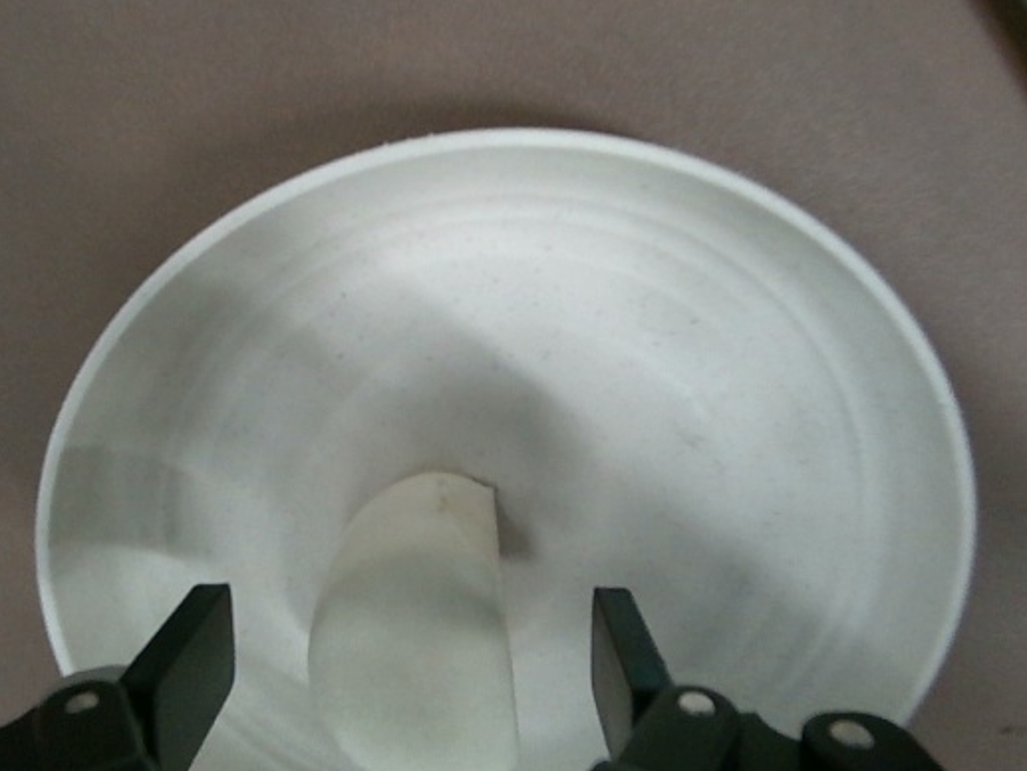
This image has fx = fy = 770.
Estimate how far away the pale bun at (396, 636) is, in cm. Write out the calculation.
Physical span ≈ 3.9 cm
Opposite edges: (309, 645), (507, 625)
Apparent span = √((507 − 309)² + (645 − 625)²) = 199 px
Depth = focal length × physical span ÷ apparent span = 770 × 3.9 ÷ 199 = 15.1 cm
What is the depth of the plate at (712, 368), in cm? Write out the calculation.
Physical span ≈ 18.8 cm
Opposite edges: (42, 476), (972, 476)
Apparent span = 972 − 42 = 930 px
Depth = focal length × physical span ÷ apparent span = 770 × 18.8 ÷ 930 = 15.6 cm
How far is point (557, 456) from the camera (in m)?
0.18
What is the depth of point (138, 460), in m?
0.16
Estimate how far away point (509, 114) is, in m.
0.15
